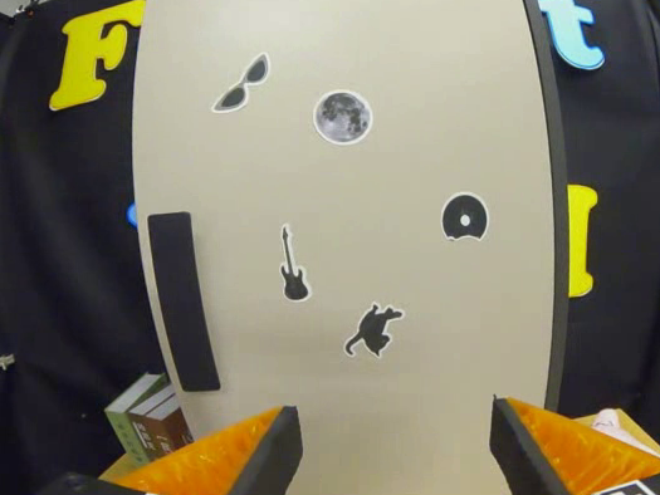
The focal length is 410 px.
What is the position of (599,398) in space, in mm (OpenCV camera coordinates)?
(849, 580, 1046)

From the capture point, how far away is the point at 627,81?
3.043ft

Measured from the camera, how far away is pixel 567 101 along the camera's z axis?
0.963 metres

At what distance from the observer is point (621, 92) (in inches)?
36.82

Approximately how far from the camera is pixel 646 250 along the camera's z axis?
38.54 inches

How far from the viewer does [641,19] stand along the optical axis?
892 millimetres

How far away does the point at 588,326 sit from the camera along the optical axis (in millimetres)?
1030

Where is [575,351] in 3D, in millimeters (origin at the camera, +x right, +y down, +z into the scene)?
(722, 367, 1043)

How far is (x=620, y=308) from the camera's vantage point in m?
1.010

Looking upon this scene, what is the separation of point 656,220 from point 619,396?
682 mm

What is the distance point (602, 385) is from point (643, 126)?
958 millimetres

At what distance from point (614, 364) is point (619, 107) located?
93.2 cm

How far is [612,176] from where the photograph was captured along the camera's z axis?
3.188 feet
